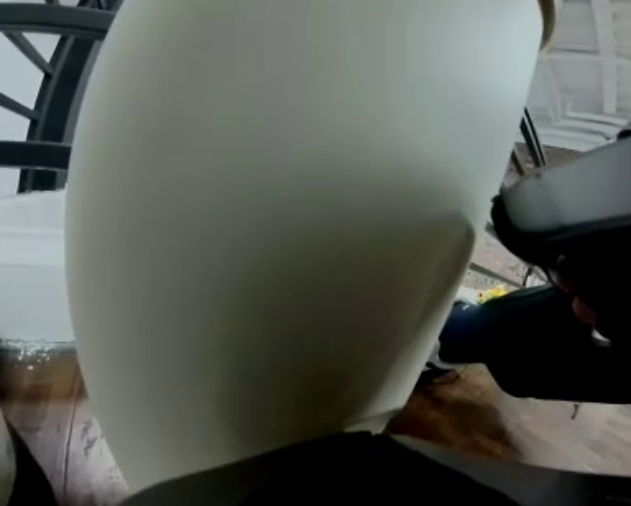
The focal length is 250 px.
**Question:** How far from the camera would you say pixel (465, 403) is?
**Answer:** 11.5 inches

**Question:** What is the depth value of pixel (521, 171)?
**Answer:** 40.6 inches

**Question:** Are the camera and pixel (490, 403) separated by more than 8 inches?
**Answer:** Yes

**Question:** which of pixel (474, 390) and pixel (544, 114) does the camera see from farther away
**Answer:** Pixel (544, 114)

